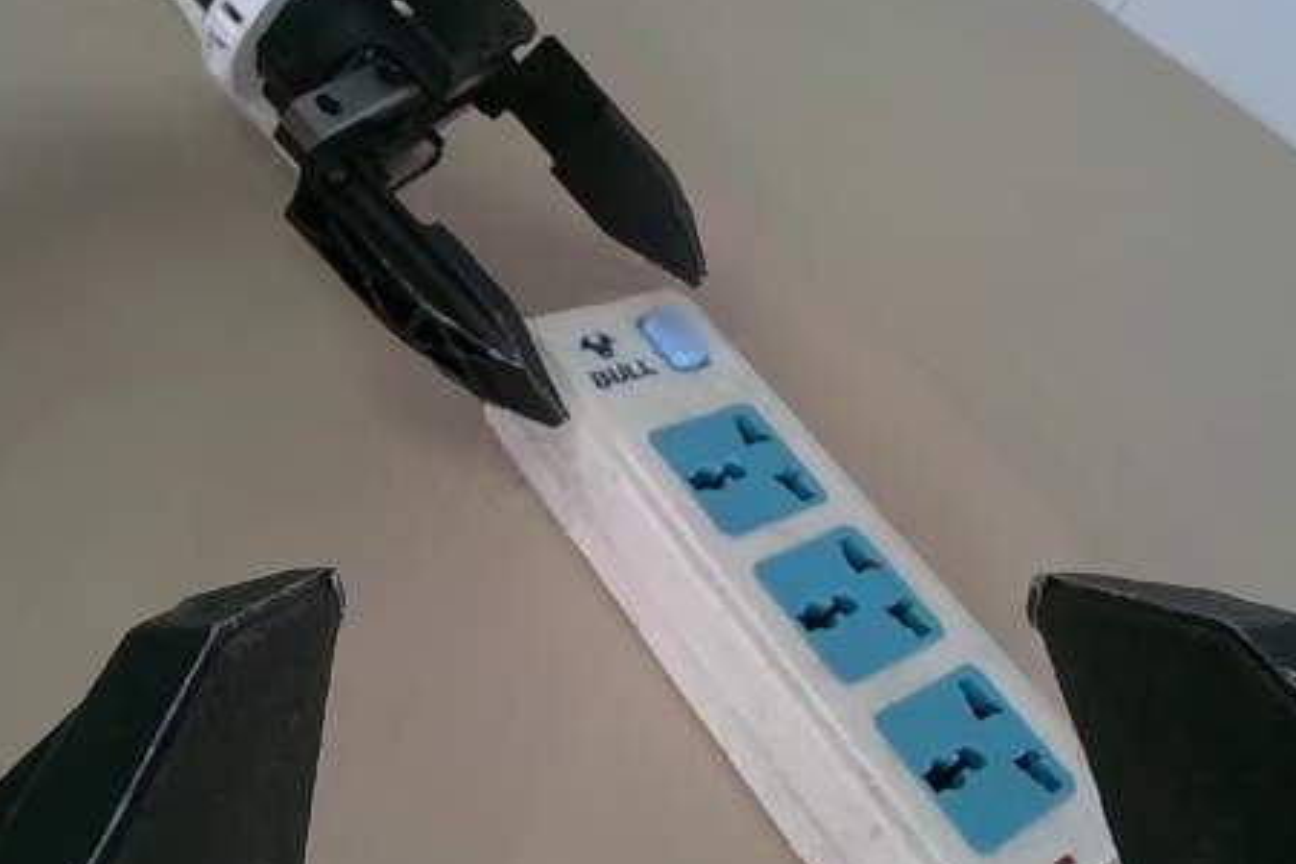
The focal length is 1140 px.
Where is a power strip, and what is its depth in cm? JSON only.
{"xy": [888, 735], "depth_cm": 24.0}
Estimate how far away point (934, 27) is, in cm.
55.6
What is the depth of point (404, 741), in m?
0.244
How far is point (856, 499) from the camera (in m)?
0.283
